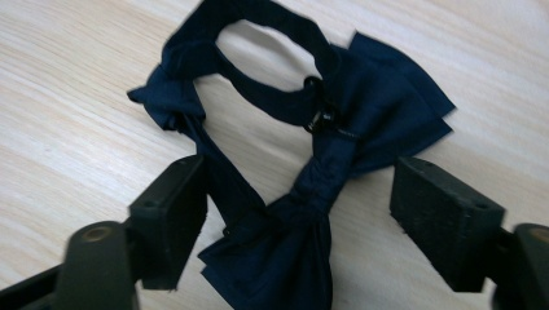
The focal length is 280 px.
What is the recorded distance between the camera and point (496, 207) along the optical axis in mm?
62

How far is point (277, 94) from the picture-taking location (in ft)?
0.301

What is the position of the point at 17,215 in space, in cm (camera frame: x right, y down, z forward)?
(-11.8, 2.8, 12.8)

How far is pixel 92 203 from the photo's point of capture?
0.409 ft

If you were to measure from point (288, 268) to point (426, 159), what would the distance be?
69mm

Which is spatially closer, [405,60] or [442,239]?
[442,239]

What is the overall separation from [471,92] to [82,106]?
0.544 ft

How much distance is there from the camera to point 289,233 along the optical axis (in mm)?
94

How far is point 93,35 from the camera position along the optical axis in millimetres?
125

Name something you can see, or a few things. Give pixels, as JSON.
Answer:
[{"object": "bow tie", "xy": [324, 147]}]

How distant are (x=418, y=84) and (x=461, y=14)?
0.040 m

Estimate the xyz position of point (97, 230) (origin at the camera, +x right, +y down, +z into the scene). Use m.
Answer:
(-0.039, 0.017, 0.062)

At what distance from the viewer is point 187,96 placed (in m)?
0.093

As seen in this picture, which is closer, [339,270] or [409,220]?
[409,220]

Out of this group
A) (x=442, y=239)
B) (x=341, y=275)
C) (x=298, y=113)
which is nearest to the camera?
(x=442, y=239)

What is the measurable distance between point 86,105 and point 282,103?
0.306ft

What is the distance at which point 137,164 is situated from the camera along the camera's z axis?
0.123 metres

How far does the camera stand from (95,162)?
125mm
